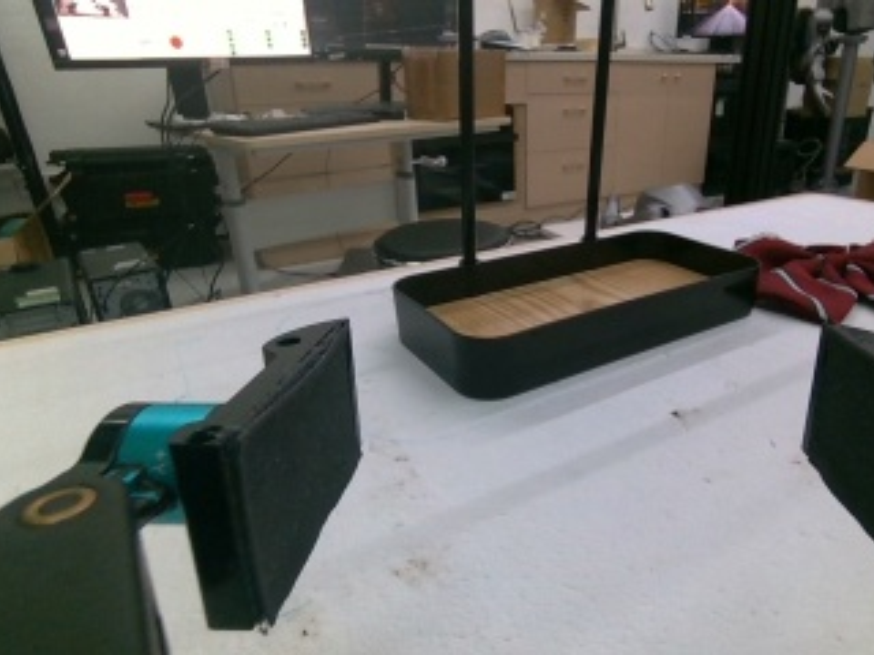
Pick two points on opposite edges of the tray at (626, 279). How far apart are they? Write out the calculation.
Real span ≈ 19.6 cm
Edge pixels: (407, 346), (755, 277)
Span in pixels = sqrt((755 - 407)^2 + (346 - 277)^2) = 355 px
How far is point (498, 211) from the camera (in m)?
2.92
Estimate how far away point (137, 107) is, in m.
2.50
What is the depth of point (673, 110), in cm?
328.8
